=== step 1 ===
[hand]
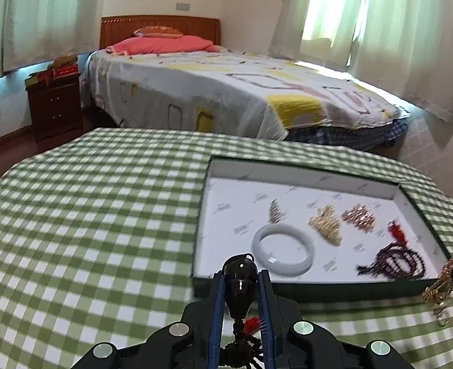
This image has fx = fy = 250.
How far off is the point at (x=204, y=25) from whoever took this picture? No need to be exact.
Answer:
243 cm
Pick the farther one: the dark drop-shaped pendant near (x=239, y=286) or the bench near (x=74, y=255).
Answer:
The bench
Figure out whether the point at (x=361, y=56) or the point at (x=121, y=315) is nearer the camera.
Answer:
The point at (x=121, y=315)
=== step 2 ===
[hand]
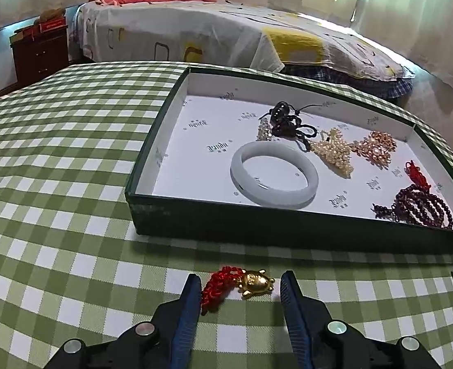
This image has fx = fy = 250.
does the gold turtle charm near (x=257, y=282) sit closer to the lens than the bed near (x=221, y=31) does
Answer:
Yep
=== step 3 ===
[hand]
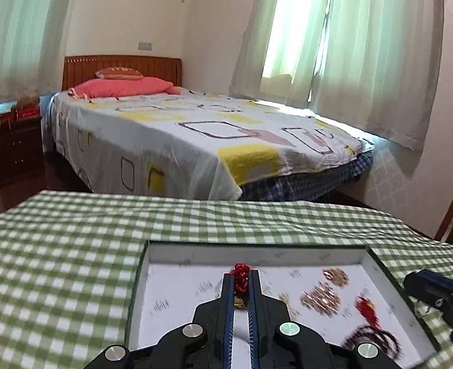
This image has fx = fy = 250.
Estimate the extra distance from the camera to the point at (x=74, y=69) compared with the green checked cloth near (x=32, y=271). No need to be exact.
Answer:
155 cm
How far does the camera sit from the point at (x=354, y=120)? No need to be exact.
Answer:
152 cm
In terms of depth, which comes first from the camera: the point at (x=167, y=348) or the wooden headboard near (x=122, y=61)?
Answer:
The point at (x=167, y=348)
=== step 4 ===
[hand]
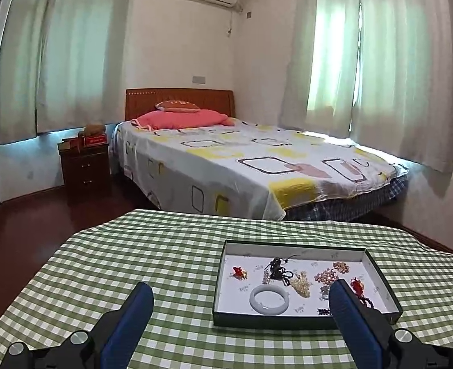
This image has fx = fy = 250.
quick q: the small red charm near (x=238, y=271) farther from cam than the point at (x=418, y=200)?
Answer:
Nope
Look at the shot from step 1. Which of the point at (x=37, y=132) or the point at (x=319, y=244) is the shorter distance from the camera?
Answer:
The point at (x=319, y=244)
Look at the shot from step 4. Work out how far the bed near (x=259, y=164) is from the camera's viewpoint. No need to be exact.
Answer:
101 cm
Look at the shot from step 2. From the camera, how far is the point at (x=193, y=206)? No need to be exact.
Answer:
12 cm
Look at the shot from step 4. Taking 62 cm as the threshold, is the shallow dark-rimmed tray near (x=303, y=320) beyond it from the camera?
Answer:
Nope
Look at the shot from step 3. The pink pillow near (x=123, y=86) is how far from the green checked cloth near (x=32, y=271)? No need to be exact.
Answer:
191 cm
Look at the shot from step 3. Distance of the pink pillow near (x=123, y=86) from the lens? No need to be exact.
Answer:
182 cm
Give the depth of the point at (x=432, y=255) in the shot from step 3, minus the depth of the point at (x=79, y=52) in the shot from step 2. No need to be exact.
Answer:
-125 cm
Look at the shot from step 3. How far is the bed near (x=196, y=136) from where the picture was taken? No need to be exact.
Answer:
67 cm
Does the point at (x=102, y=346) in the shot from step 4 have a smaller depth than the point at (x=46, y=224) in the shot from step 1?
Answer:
Yep
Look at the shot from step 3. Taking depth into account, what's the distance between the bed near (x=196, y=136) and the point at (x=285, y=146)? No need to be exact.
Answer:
27 cm
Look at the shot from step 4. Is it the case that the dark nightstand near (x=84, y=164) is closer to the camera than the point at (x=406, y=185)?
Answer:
Nope
